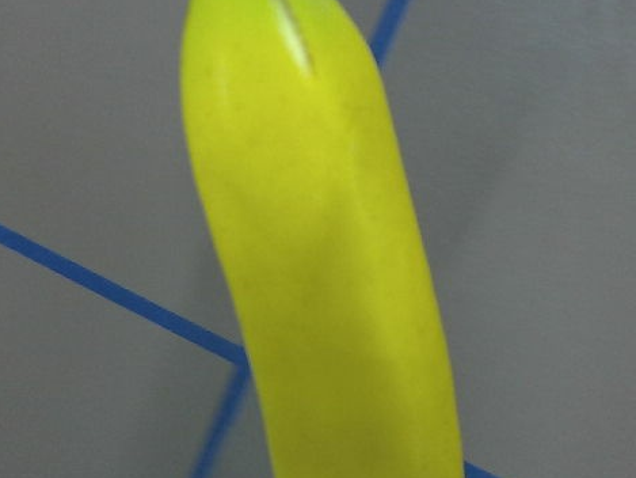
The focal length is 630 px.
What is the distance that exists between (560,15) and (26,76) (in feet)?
0.908

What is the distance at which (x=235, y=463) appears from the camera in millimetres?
338

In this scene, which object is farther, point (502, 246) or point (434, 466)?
point (502, 246)

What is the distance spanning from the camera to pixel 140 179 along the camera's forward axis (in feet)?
1.094

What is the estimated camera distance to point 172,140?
329 mm

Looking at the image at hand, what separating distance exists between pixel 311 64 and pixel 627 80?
241mm

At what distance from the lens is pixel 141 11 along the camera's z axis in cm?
32.6

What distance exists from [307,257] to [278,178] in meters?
0.015

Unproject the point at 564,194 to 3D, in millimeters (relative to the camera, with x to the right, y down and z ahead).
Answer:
(119, -21, 300)

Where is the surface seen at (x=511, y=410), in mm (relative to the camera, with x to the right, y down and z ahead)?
(97, 86, 313)

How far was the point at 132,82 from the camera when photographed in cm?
33.0

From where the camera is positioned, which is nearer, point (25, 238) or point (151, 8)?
point (151, 8)

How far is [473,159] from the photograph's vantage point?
0.305m

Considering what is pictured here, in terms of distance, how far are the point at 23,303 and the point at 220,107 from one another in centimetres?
28.9

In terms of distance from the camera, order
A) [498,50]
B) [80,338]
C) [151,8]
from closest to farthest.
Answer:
[498,50], [151,8], [80,338]

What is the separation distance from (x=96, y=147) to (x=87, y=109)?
0.021 metres

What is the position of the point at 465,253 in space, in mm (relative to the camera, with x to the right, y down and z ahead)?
(73, 7, 309)

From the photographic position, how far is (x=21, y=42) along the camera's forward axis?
33.8 centimetres

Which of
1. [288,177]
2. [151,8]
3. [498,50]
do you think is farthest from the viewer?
[151,8]

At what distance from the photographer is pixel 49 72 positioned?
0.337m

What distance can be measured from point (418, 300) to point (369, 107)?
0.037 m

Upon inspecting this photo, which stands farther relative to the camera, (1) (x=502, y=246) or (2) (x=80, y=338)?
(2) (x=80, y=338)

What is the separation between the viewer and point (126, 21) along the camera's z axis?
32.7 cm
